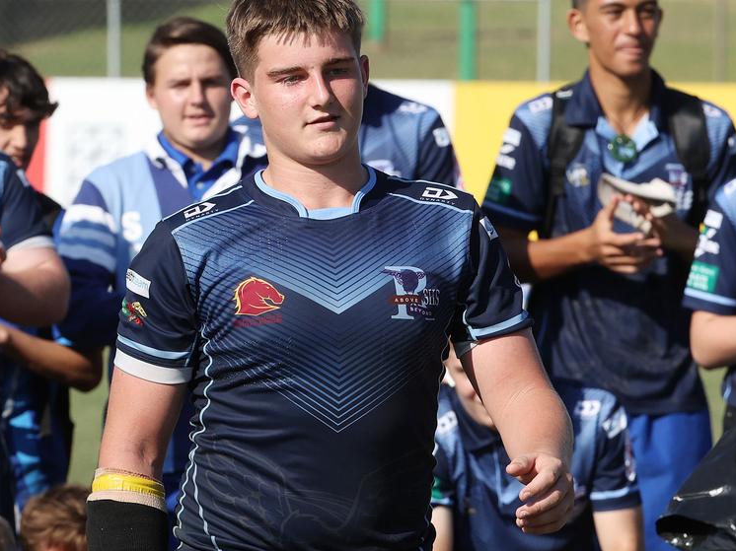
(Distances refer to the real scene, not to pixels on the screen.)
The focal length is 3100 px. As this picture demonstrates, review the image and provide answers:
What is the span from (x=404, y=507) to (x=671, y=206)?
431 centimetres

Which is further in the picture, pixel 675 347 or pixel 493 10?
pixel 493 10

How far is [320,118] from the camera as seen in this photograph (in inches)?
265

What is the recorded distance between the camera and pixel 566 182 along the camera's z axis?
1153 cm

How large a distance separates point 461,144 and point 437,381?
2114 centimetres

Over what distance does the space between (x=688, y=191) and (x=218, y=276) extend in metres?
5.07

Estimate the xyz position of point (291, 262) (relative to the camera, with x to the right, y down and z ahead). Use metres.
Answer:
(-0.16, -0.03, 6.70)

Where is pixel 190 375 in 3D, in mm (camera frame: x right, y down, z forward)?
(-391, 220, 6844)

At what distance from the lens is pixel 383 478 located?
6.69 metres

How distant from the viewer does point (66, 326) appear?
11021mm

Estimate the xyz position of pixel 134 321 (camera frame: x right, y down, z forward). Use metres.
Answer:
(-0.51, 0.10, 6.76)

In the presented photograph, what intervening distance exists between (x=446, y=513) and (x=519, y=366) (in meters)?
3.16

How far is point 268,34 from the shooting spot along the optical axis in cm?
679

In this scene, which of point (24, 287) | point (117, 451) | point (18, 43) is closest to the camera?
point (117, 451)

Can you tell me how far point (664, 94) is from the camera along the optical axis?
11.8 meters

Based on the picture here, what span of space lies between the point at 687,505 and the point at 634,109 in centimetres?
388

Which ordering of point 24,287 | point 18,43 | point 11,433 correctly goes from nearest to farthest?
point 24,287
point 11,433
point 18,43

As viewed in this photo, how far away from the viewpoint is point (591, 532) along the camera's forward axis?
1012 cm

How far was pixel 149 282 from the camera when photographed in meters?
6.74

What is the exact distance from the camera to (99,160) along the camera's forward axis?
93.4 ft

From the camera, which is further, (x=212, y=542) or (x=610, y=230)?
(x=610, y=230)

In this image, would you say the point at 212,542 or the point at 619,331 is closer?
the point at 212,542

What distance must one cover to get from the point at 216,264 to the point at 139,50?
42312 mm
